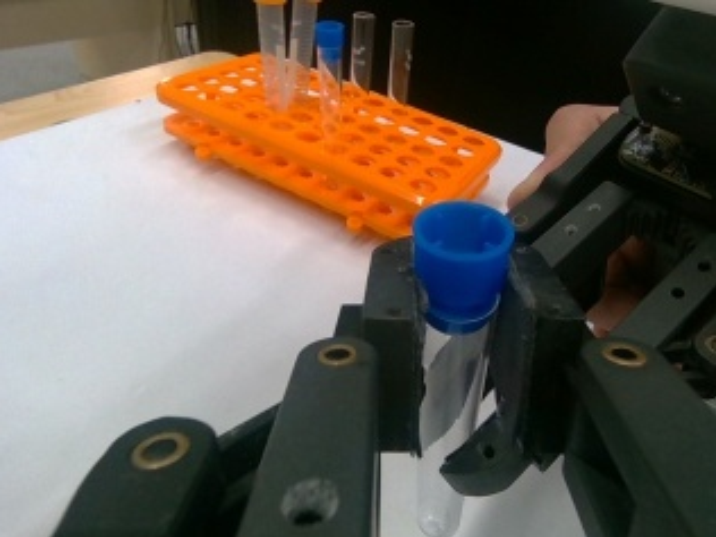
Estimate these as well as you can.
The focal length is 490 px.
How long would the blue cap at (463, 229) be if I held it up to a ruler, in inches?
About 1.0 in
